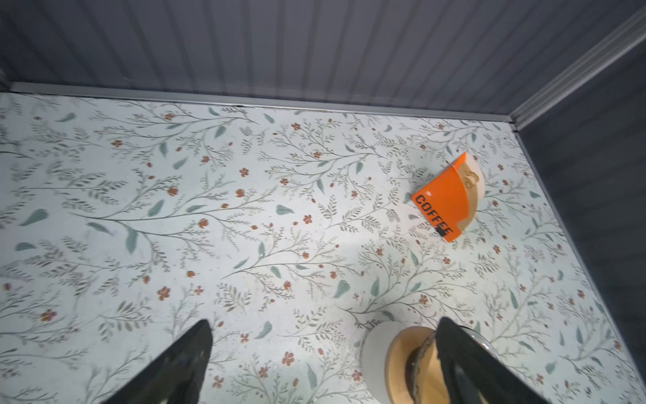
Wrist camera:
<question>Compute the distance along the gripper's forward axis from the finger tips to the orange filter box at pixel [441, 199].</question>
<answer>31 centimetres along the approach axis.</answer>
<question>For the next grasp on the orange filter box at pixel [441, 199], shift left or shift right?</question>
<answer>Right, as far as I can tell.</answer>
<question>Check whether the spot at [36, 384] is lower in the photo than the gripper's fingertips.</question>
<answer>Yes.</answer>
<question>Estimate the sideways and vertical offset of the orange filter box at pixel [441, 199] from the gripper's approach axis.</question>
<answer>Shift 22 centimetres to the right and 9 centimetres down.</answer>
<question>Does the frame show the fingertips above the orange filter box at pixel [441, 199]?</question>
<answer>No.</answer>
